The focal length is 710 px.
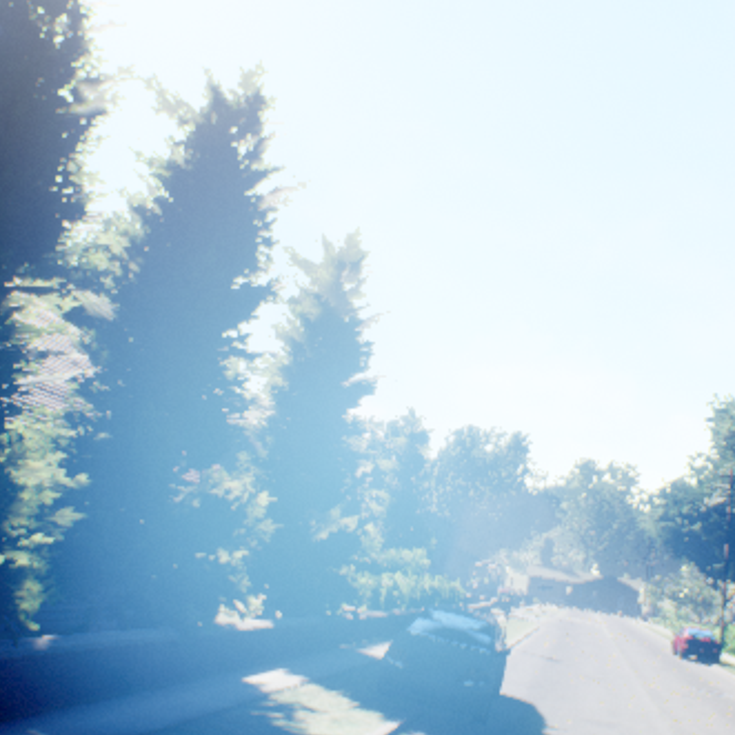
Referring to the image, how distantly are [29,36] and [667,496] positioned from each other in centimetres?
6434

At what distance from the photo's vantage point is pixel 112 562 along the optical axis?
1086cm

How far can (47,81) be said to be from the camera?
9376mm

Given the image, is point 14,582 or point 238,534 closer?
point 14,582

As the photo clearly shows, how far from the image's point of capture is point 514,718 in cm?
1243

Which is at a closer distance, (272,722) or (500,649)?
(272,722)

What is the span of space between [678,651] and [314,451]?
2765cm

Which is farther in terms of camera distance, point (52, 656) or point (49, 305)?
point (49, 305)

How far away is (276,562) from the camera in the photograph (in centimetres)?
1660

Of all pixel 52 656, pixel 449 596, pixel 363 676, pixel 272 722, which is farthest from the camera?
pixel 449 596

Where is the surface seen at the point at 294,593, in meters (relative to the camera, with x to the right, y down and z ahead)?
(-1.79, 5.74, 17.98)

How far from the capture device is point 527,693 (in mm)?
15499

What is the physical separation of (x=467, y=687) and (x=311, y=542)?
7.08 meters

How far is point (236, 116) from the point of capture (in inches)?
543

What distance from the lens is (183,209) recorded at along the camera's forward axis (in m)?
12.8

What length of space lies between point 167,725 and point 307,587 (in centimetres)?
964

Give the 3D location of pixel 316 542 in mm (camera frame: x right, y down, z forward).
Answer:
(-1199, 4353, 17603)

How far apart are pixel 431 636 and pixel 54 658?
652 cm

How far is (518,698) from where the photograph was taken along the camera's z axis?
14.7m

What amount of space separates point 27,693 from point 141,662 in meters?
2.10

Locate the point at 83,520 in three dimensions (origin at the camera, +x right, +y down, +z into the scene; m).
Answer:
(-3.96, 2.17, 10.31)

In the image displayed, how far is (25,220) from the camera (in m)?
8.45

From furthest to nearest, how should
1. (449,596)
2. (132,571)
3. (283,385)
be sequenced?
(449,596) > (283,385) > (132,571)
